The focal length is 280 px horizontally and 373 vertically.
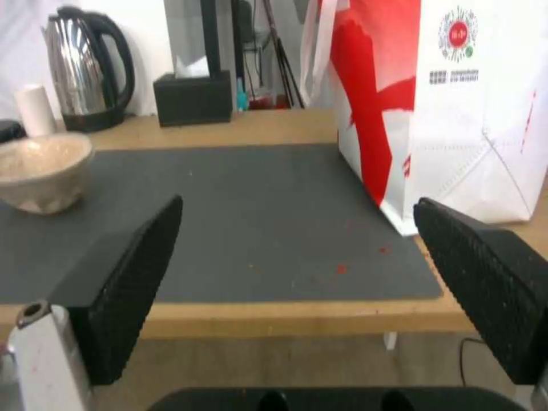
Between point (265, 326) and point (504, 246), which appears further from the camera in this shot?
point (265, 326)

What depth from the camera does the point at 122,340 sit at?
0.078 metres

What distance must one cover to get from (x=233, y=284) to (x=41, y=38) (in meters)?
0.938

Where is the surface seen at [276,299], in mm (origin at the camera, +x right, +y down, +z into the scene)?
(1, 79, 312)

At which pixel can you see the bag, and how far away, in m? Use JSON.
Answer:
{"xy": [456, 114], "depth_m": 0.336}

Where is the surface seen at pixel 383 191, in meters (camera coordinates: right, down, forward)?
(0.153, -0.015, 0.395)

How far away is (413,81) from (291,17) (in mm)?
2663

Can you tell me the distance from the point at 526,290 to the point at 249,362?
122.5cm

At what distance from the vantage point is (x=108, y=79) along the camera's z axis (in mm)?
781

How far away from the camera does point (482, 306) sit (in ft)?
0.284

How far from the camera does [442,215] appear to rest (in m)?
0.104

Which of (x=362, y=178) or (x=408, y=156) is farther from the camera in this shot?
(x=362, y=178)

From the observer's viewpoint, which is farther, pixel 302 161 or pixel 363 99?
pixel 302 161

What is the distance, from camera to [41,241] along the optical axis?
1.256 ft

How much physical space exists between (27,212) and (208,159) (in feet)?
1.019

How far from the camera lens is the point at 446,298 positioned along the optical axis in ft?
0.997

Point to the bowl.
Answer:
(43, 171)

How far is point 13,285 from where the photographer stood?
1.044 ft

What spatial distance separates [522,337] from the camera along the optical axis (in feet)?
0.236
